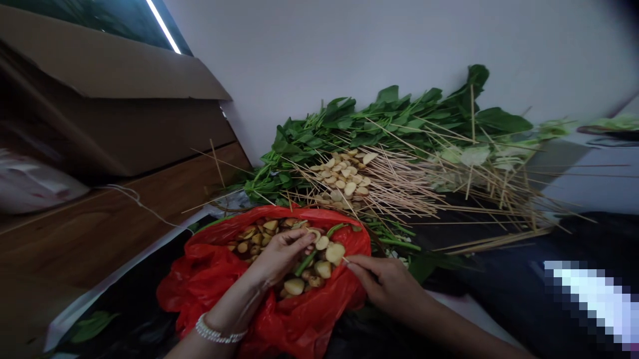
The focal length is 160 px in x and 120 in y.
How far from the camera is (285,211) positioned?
36.4cm

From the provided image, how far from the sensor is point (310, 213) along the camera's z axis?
1.123 feet

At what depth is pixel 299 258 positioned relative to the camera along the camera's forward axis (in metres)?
0.290

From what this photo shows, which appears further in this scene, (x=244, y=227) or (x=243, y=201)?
(x=243, y=201)

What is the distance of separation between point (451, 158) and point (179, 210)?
76.2 cm

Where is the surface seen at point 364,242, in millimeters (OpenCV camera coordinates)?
(73, 149, 290)

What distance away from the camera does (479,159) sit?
390 mm

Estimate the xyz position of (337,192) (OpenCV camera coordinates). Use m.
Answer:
(0.034, 0.041, 0.432)

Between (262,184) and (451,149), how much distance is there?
54.7 centimetres

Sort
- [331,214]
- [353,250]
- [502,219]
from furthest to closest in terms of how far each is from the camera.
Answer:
[502,219] > [331,214] > [353,250]

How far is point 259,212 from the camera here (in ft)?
1.194

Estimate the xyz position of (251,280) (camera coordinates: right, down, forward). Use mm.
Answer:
(-103, 182, 216)

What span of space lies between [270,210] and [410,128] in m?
0.435

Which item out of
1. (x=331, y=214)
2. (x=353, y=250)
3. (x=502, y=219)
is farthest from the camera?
(x=502, y=219)

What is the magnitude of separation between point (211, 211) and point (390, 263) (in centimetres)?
48.9

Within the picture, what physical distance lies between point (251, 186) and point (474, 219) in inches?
23.87

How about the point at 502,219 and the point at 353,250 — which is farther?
the point at 502,219

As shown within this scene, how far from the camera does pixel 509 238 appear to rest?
33.2cm

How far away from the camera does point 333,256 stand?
0.799 feet

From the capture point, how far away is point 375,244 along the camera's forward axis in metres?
0.322

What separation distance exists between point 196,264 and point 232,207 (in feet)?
0.662

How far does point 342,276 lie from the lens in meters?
0.241

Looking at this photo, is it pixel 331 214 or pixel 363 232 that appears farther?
pixel 331 214
